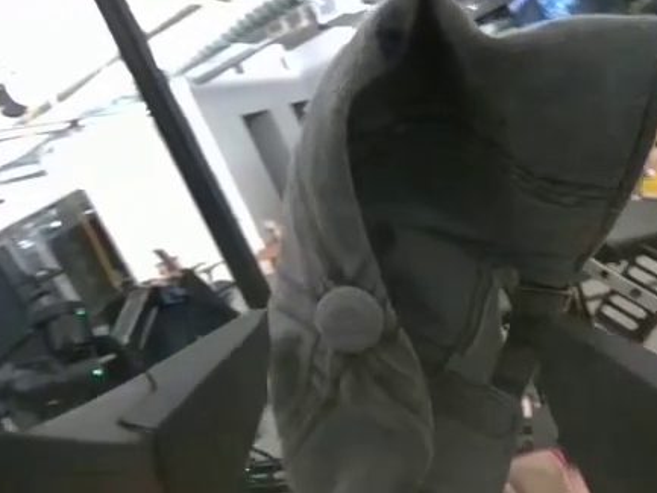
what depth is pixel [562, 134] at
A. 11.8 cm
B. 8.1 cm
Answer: A. 11.8 cm
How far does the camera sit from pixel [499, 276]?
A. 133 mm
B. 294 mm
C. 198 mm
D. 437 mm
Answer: A. 133 mm
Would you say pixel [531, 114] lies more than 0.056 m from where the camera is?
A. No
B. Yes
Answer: B. Yes
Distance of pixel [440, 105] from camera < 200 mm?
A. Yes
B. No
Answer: A. Yes
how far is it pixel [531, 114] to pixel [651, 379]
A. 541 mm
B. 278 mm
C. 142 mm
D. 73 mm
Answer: D. 73 mm
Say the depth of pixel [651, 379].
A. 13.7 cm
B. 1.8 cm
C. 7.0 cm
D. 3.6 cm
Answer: C. 7.0 cm
